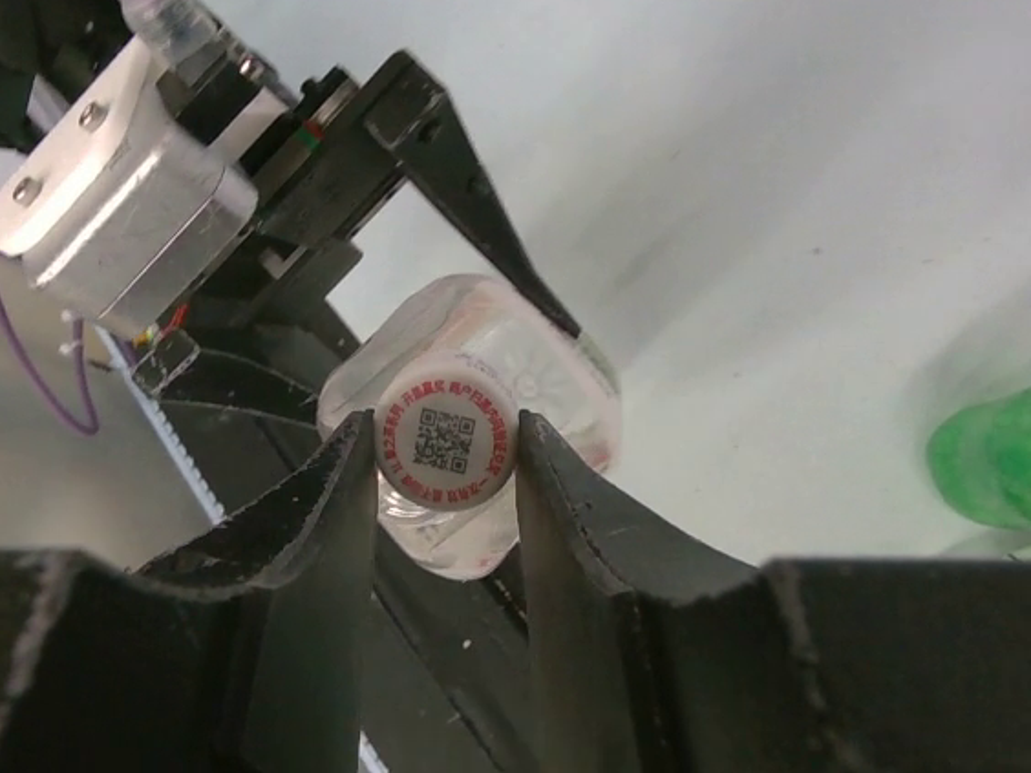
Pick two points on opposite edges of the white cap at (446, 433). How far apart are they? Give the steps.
Real span ≈ 3.0 cm
Edge pixels: (446, 351), (446, 510)
Apparent span = 510 - 351 = 159 px
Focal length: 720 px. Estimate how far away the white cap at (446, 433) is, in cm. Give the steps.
Distance from the camera = focal length · real span / apparent span = 720 · 3.0 / 159 = 13.6 cm
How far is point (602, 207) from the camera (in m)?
0.464
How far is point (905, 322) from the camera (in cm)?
39.6
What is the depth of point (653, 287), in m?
0.443
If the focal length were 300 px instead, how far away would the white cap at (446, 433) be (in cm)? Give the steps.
Distance from the camera = focal length · real span / apparent span = 300 · 3.0 / 159 = 5.7 cm
